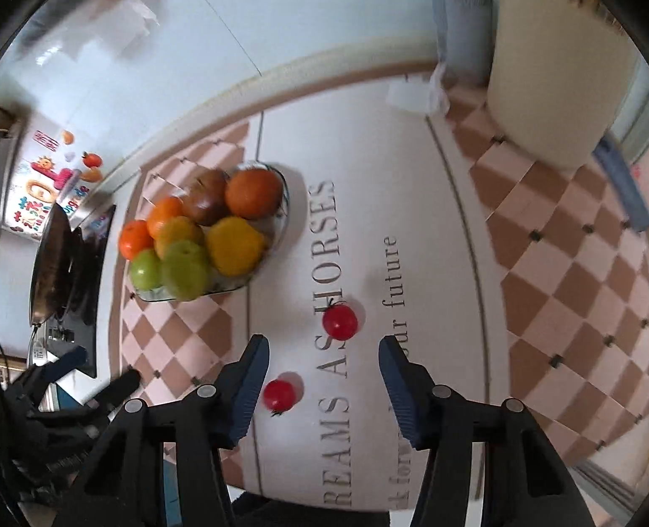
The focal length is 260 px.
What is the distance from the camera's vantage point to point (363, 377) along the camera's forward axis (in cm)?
21.0

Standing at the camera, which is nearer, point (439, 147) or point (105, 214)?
point (439, 147)

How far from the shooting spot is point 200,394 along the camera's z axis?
71 mm

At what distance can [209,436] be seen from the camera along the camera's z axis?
0.183 ft

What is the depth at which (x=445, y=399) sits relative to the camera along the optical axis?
2.67 inches

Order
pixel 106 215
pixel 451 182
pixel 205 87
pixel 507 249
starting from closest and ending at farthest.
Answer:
pixel 507 249, pixel 451 182, pixel 205 87, pixel 106 215

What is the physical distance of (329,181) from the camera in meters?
0.277

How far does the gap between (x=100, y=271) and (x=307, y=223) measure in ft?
1.641

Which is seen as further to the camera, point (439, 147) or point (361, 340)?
point (439, 147)

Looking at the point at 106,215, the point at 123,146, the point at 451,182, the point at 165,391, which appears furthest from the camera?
the point at 106,215

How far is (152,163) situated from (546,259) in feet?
2.200

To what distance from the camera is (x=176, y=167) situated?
1.305 feet

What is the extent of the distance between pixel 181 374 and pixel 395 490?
280 millimetres

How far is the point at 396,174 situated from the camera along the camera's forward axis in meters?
0.254

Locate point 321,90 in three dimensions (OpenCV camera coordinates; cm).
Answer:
(-0.5, -26.5, 33.2)

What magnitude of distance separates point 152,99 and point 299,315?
0.448m

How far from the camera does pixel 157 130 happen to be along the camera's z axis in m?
0.387

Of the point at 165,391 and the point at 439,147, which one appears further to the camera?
the point at 165,391

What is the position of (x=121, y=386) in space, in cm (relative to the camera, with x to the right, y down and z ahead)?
(-13.2, 7.8, 11.6)

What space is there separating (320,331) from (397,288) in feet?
0.264

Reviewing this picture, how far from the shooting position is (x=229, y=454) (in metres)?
0.223

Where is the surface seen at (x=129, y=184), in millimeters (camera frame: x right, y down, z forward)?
(-457, -192, 465)

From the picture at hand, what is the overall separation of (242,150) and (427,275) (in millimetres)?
302
